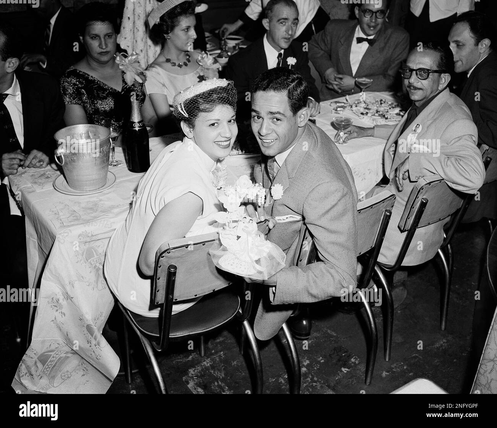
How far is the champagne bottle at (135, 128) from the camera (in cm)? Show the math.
Edges: (134, 93), (137, 173)
True span ≈ 41.0 cm
Apparent span = sqrt((137 - 134)^2 + (173 - 93)^2) = 80 px
Focal length ≈ 470 px
Depth = focal length * true span / apparent span = 470 * 41.0 / 80 = 240.9 cm
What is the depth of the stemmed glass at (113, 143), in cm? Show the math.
Edges: (116, 128), (115, 166)
True span ≈ 20.4 cm
Apparent span = sqrt((116 - 115)^2 + (166 - 128)^2) = 38 px
Depth = focal length * true span / apparent span = 470 * 20.4 / 38 = 252.3 cm
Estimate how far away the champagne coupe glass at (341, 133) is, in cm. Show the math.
Edges: (342, 116), (342, 144)
True span ≈ 17.2 cm
Apparent span = 144 - 116 = 28 px
Depth = focal length * true span / apparent span = 470 * 17.2 / 28 = 288.7 cm
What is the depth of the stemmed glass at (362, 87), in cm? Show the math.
Edges: (364, 77), (364, 102)
True span ≈ 18.8 cm
Apparent span = 102 - 77 = 25 px
Depth = focal length * true span / apparent span = 470 * 18.8 / 25 = 353.4 cm
